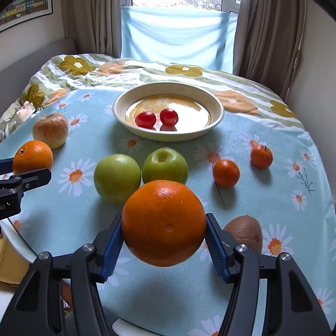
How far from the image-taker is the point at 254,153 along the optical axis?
21.8cm

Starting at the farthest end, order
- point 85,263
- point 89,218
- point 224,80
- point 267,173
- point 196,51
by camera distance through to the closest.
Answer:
point 196,51 > point 224,80 > point 267,173 > point 89,218 > point 85,263

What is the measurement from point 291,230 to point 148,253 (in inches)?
7.87

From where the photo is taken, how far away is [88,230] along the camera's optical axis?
156 millimetres

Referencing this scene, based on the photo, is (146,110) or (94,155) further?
(146,110)

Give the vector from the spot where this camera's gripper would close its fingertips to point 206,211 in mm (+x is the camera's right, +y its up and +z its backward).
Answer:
(48, -7, -51)

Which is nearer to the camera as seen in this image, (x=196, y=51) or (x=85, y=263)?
(x=85, y=263)

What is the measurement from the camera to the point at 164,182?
0.105 metres

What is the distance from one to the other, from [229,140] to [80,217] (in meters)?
0.256

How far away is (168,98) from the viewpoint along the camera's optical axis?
329 mm

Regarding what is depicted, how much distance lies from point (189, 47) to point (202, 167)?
1.496 m

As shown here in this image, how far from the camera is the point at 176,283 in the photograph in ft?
0.414

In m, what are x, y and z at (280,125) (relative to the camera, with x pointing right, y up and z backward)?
(0.539, 0.209, -0.600)

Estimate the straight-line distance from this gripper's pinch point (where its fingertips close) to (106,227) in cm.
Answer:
7.9

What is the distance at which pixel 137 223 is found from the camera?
88 millimetres

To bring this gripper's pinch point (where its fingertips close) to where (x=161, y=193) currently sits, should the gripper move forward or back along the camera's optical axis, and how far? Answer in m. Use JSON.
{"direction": "back", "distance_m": 0.033}

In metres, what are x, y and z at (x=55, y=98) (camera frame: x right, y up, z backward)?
(-0.701, 0.455, -0.740)

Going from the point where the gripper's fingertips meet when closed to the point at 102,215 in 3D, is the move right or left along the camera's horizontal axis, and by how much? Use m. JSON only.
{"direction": "left", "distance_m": 0.075}

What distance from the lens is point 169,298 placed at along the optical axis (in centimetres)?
11.5

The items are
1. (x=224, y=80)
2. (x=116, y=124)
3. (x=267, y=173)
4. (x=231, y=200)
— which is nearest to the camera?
(x=231, y=200)

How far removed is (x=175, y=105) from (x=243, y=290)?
323 millimetres

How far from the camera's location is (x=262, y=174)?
0.708 ft

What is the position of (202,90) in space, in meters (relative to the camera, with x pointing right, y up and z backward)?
(0.075, 0.167, -0.309)

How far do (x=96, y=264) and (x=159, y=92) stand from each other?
1.155 feet

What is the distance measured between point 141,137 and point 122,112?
7.2 centimetres

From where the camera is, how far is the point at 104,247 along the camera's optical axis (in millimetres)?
70

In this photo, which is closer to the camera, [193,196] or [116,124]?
[193,196]
